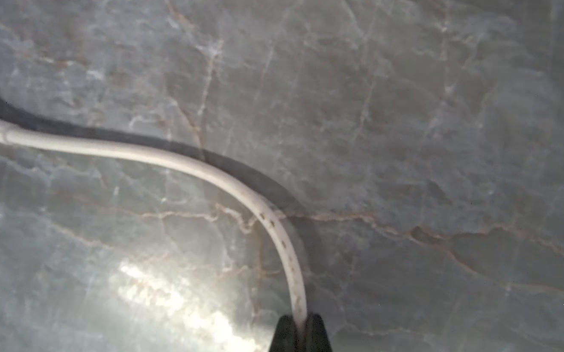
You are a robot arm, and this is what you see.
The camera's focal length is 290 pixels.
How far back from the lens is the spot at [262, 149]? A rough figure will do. 91 mm
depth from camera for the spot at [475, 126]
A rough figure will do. 85 mm
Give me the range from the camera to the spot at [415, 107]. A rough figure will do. 86 mm
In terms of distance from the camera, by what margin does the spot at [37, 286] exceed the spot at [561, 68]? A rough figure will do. 22 mm
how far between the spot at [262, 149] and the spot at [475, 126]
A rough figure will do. 66 mm
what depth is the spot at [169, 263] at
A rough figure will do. 98 mm
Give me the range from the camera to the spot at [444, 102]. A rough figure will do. 85 mm
